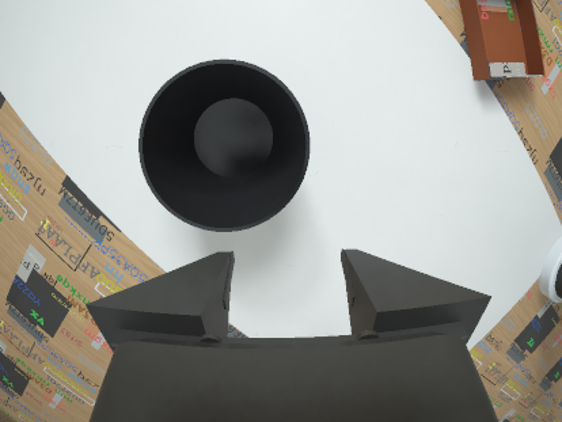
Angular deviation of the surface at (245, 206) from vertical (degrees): 7
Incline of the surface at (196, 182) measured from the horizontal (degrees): 75
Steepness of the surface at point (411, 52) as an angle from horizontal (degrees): 0
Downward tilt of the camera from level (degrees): 73
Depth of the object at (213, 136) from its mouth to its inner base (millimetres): 78
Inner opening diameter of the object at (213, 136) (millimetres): 88
